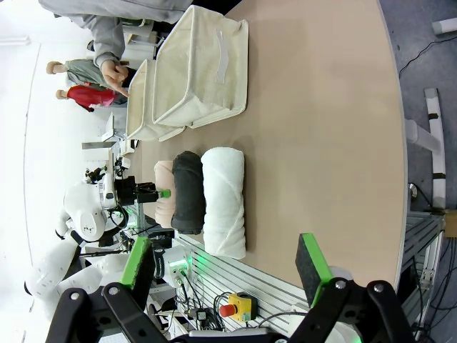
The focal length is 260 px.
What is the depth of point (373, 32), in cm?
26.9
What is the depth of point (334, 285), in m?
0.105
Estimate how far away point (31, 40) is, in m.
3.547
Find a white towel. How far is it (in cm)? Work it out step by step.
Location: (224, 239)
Edges: (222, 147), (224, 256)
Size in the image = √((224 - 222)² + (256 - 147)²) = 109 px
Physical size ≈ 20.6 cm
Distance = focal length · physical size / size in the image = 260 · 20.6 / 109 = 49.1 cm
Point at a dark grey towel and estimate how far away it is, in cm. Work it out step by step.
Location: (188, 219)
Edges: (188, 234), (189, 151)
Size in the image = √((189 - 188)² + (234 - 151)²) = 83 px
Physical size ≈ 20.8 cm
Distance = focal length · physical size / size in the image = 260 · 20.8 / 83 = 65.2 cm
